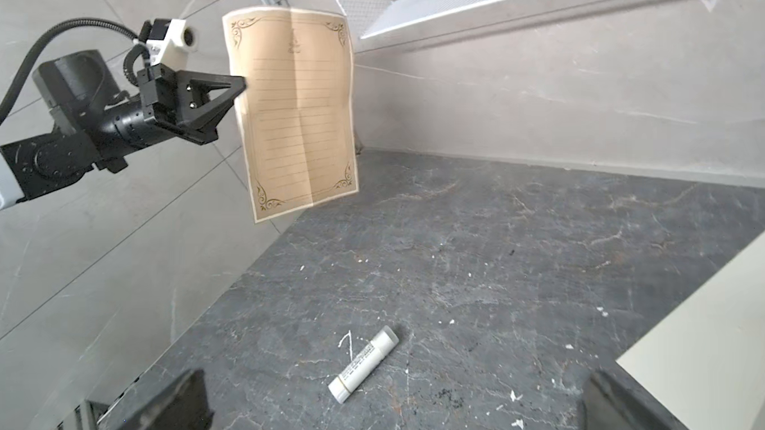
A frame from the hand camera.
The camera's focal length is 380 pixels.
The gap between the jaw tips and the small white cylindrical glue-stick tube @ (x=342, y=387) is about 40.9 cm.
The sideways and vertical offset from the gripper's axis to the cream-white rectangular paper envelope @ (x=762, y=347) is 32.0 cm to the right and 18.6 cm down.
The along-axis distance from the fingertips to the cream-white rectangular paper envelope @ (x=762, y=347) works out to 16.2 cm.
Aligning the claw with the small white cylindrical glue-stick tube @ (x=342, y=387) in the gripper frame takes 5.9 cm to the left and 33.1 cm down.
